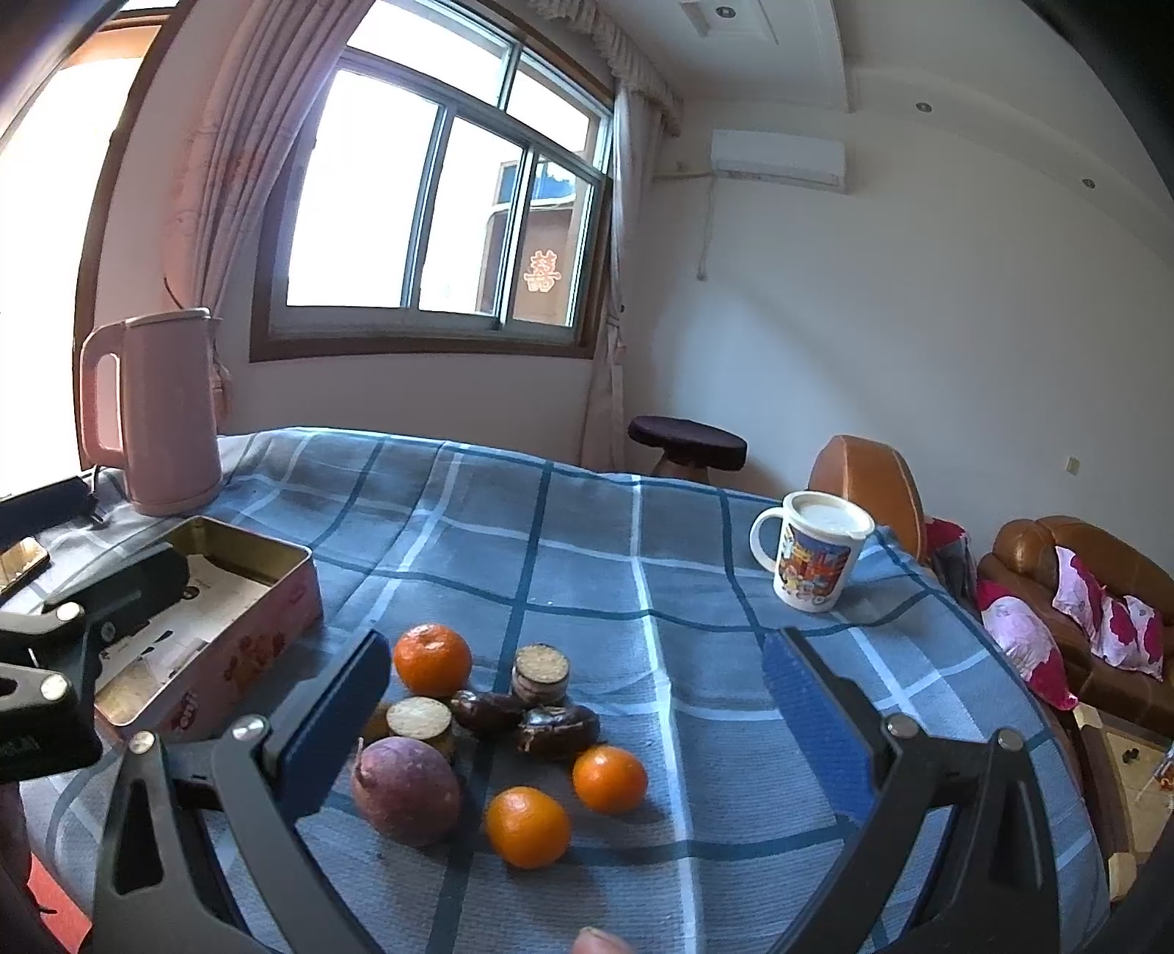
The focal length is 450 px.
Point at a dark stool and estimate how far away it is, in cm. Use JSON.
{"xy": [687, 441], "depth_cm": 207.1}
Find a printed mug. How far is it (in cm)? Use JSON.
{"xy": [811, 562], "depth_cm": 37.3}
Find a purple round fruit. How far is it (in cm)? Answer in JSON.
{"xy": [406, 789], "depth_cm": 14.0}
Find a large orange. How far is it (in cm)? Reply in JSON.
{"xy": [431, 659], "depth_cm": 23.4}
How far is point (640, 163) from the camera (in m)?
1.969
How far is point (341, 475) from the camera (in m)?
0.468
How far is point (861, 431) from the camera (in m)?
2.048
